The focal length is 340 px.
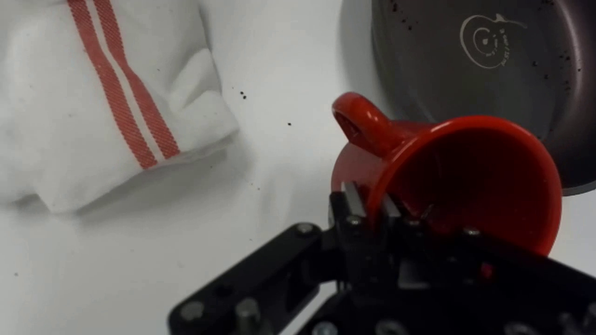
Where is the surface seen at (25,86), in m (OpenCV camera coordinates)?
(-0.157, -0.047, 0.196)

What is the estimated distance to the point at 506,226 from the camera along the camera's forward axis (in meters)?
0.18

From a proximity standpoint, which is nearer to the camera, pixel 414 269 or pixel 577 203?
pixel 414 269

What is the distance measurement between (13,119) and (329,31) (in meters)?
0.24

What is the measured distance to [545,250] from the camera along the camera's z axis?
16.5cm

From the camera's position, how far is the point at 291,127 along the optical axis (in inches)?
11.11

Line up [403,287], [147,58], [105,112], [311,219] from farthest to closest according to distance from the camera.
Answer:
[311,219] > [147,58] > [105,112] > [403,287]

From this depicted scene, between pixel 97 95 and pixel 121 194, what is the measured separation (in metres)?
0.08

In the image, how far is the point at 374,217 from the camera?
5.70 inches

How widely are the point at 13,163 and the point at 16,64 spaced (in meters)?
0.06

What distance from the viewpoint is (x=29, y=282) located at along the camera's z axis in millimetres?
223

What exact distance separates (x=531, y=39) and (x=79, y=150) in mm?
427

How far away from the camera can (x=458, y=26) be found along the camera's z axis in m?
0.34

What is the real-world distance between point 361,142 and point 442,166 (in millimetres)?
72

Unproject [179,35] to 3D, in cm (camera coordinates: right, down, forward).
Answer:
(-8.4, -9.3, 23.9)

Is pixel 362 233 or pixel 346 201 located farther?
pixel 346 201

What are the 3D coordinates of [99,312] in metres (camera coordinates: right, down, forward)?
(-0.134, 0.097, 0.231)

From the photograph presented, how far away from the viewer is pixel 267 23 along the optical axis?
289 millimetres

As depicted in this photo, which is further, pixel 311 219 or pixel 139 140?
pixel 311 219

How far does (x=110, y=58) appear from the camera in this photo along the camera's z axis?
207mm

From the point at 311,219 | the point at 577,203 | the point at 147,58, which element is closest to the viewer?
the point at 147,58

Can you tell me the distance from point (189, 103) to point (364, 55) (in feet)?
0.54

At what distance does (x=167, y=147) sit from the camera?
200 mm
